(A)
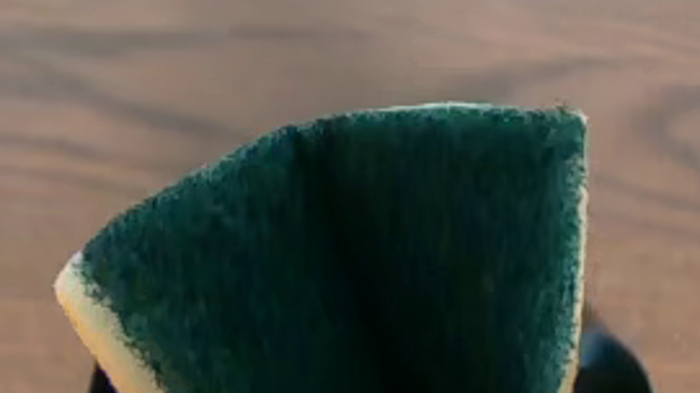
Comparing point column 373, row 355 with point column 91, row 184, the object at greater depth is point column 91, row 184.
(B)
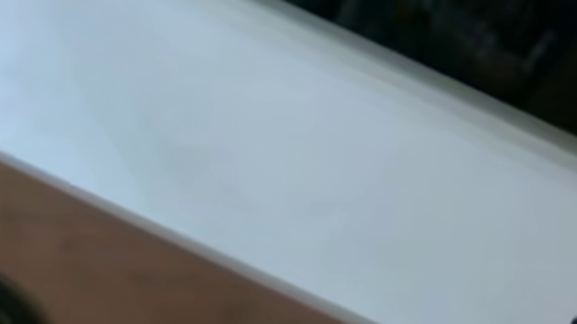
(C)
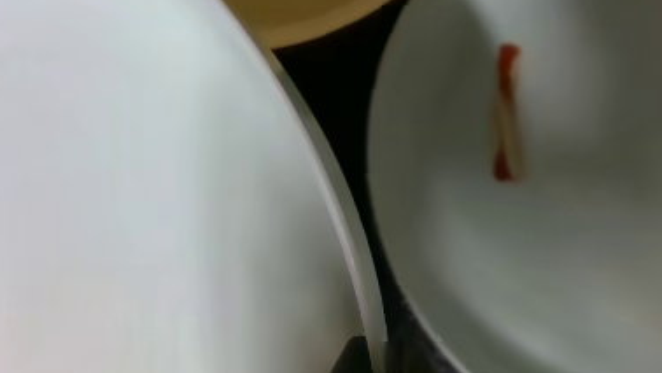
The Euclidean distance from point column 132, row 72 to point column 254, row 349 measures 6.4cm.
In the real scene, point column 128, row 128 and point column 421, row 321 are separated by 10.3cm, point to point.
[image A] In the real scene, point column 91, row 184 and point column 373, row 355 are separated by 29.8cm, point to point.
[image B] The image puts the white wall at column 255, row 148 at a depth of 75.2cm.
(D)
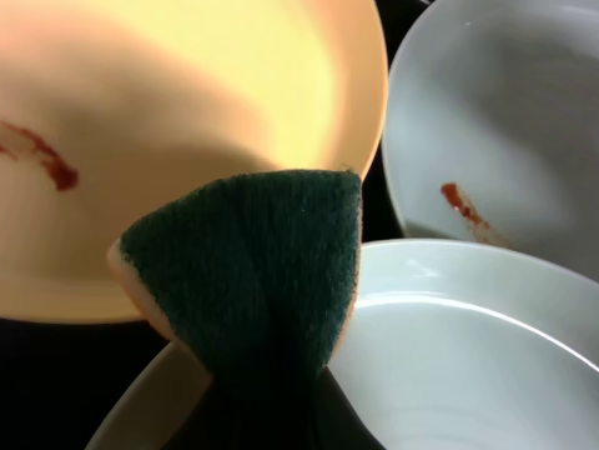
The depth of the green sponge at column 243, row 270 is 7.2cm.
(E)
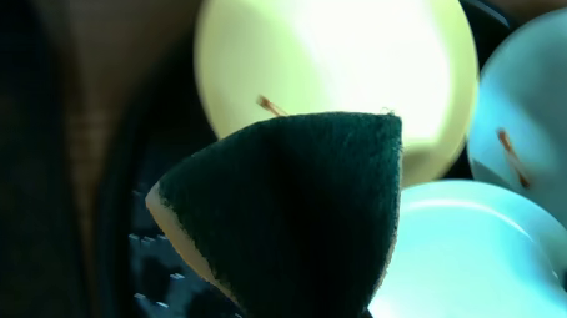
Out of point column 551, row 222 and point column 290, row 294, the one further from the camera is point column 551, row 222.
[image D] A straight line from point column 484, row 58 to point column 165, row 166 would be 14.9cm long.
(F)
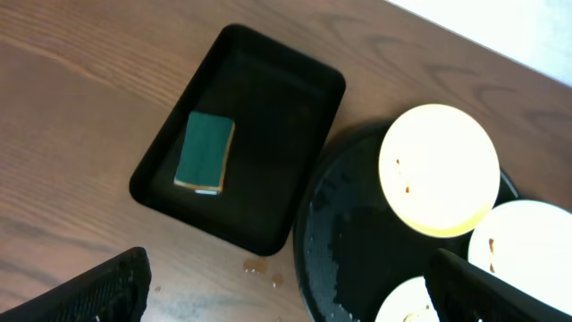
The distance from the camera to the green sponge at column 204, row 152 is 34.6cm.
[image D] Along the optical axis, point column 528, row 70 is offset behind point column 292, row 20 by 3.8cm.
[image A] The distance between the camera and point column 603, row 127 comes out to 37.9cm.
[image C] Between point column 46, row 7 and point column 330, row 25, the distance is 8.7cm.
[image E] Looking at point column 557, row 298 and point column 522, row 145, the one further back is point column 522, row 145.
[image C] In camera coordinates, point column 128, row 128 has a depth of 12.8cm.
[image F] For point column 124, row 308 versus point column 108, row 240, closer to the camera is point column 124, row 308.
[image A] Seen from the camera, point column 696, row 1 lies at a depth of 41.8cm.
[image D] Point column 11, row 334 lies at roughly 10.1cm from the camera.
